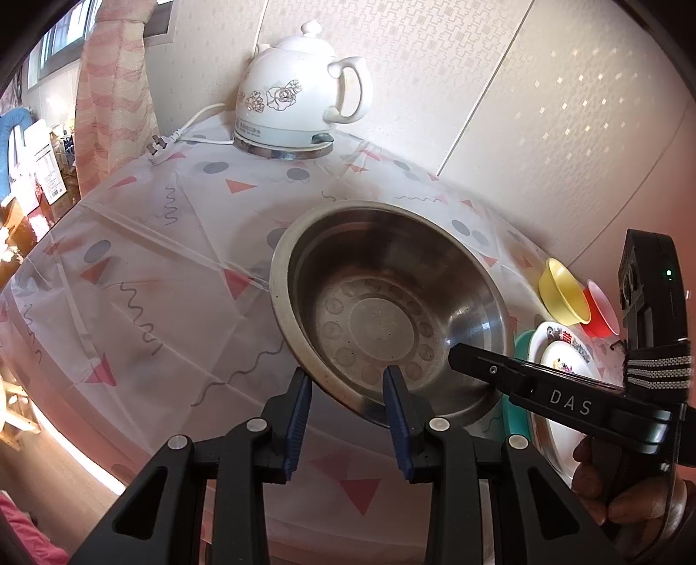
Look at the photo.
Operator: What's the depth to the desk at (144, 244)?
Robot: 178 millimeters
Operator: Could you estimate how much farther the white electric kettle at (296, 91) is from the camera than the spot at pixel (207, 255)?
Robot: 40 millimeters
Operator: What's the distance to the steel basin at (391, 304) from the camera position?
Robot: 214 millimeters
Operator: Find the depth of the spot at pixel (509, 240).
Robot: 375 millimeters
